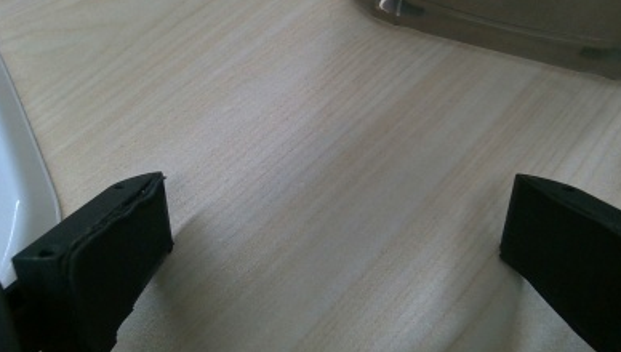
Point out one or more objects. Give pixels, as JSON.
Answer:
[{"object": "clear brownish plastic box", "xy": [517, 15]}]

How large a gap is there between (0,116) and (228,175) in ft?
0.273

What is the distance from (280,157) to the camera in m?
0.113

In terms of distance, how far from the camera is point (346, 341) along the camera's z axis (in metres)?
0.091

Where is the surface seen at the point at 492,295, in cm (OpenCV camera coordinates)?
(5.0, 3.3, 9.7)

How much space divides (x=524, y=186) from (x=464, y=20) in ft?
0.275

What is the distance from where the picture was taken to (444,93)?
124mm

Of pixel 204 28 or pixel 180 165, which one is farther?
pixel 204 28

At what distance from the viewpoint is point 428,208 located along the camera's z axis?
10.7 centimetres

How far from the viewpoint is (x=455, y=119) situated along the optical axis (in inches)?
4.73

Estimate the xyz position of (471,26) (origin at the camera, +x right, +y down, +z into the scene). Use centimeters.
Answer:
(6.2, -5.8, 13.4)

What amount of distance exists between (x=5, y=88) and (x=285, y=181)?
0.354 ft

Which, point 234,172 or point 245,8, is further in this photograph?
point 245,8

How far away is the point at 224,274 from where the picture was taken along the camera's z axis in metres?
0.097

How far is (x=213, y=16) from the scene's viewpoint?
138 millimetres

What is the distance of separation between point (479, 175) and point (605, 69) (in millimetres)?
70

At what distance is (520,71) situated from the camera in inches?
5.10

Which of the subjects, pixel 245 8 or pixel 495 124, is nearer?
pixel 495 124
